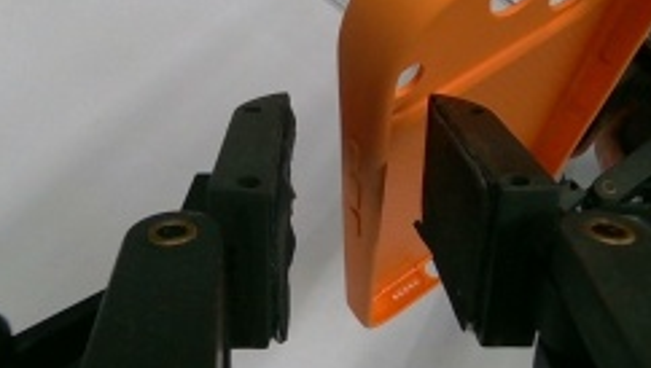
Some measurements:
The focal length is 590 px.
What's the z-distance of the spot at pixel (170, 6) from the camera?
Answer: 29.2 centimeters
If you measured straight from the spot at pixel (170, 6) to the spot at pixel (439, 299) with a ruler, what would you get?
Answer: 19.6 centimeters
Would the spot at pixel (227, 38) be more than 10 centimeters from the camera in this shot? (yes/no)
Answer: yes
